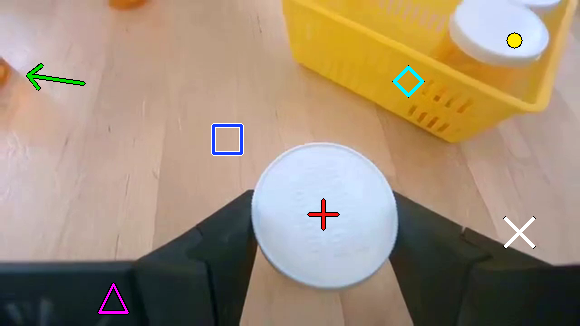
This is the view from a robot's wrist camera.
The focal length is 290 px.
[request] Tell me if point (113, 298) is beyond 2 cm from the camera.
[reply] Yes
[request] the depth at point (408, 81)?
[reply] Roughly 16.3 cm.
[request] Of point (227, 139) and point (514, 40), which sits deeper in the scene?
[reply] It would be point (227, 139).
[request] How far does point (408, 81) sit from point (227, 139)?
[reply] Just about 11.0 cm.
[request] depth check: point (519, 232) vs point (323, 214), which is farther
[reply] Point (519, 232) is deeper.
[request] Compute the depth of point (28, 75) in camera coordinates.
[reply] 19.8 cm, roughly.
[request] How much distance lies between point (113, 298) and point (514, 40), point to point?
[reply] Somewhere around 18.0 cm.
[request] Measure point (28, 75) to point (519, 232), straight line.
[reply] Best guess: 32.3 cm.
